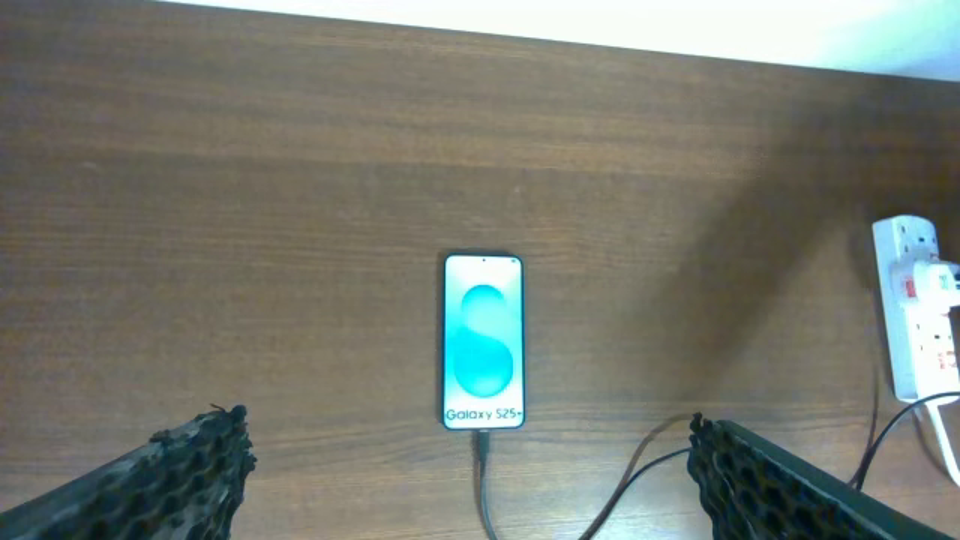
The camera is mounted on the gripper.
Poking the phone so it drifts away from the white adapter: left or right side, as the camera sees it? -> right
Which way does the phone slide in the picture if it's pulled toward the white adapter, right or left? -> right
